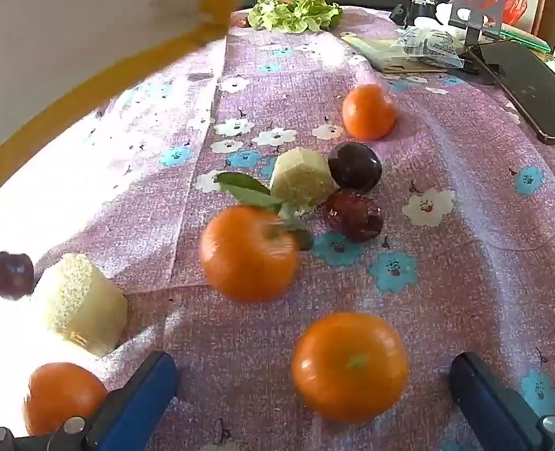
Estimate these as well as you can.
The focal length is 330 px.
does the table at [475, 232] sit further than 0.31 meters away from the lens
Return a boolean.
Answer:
False
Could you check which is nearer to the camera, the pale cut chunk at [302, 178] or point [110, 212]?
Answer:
the pale cut chunk at [302, 178]
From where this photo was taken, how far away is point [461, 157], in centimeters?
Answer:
Its depth is about 17.3 centimeters.
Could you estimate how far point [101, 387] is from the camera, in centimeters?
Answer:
Around 8.7 centimeters.
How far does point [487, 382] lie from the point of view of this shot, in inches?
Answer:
I'd say 2.9 inches.
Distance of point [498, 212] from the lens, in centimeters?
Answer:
Around 14.2 centimeters.
